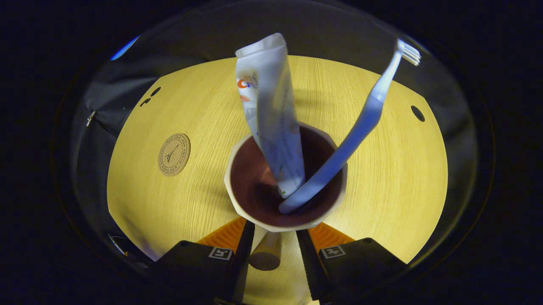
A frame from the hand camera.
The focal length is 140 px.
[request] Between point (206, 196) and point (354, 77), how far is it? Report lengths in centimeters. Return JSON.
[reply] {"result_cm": 42.0}
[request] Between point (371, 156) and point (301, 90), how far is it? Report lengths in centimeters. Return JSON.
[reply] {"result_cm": 18.0}
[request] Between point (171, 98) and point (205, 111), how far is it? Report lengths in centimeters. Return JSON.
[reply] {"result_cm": 18.2}
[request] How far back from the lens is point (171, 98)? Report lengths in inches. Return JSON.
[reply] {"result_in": 10.9}
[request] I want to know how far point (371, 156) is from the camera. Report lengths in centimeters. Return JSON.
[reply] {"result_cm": 16.9}
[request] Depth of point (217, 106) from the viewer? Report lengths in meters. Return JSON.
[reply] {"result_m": 0.233}
